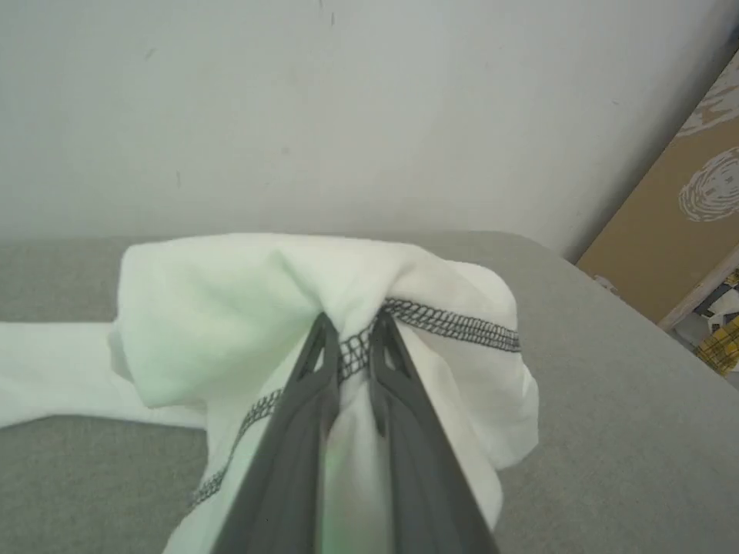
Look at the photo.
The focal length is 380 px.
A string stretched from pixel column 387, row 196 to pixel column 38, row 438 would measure 515 mm.
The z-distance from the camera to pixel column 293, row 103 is 441 mm.
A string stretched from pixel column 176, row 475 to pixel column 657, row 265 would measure 1070 mm.
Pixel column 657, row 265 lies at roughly 899 mm from the camera.
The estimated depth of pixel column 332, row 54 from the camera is 425 mm.
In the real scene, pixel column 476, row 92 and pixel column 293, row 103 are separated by 278 mm, point to point.
